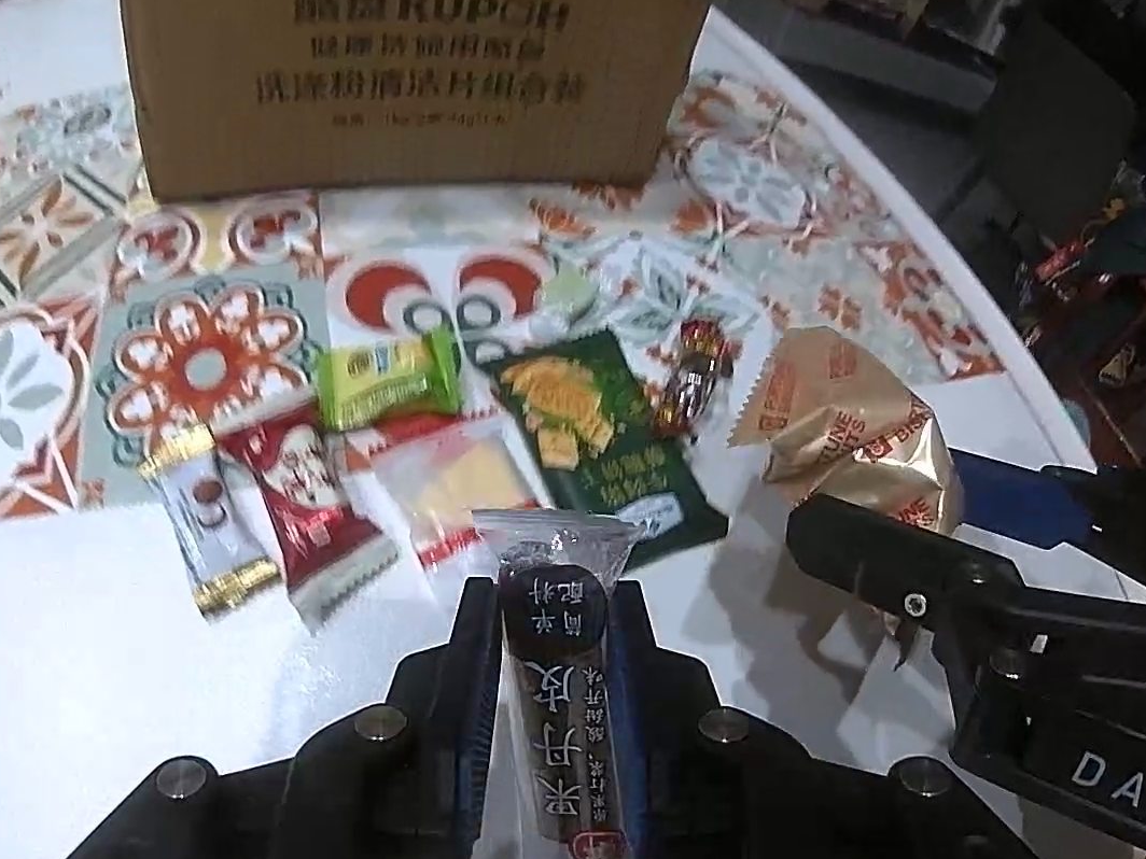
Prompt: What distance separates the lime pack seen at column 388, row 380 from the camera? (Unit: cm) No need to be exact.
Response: I'd estimate 21 centimeters.

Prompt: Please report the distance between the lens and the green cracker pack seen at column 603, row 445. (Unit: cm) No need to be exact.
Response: Roughly 21 centimeters from the viewpoint.

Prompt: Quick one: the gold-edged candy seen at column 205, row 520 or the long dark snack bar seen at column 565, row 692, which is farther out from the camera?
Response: Farther: the gold-edged candy

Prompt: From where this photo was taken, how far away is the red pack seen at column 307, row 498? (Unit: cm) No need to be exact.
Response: 17 centimeters from the camera.

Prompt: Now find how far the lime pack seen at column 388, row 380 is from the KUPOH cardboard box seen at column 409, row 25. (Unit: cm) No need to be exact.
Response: Straight line: 13 centimeters.

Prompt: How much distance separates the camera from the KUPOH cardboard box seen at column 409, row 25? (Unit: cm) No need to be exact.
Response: The camera is 21 centimeters from the KUPOH cardboard box seen at column 409, row 25.

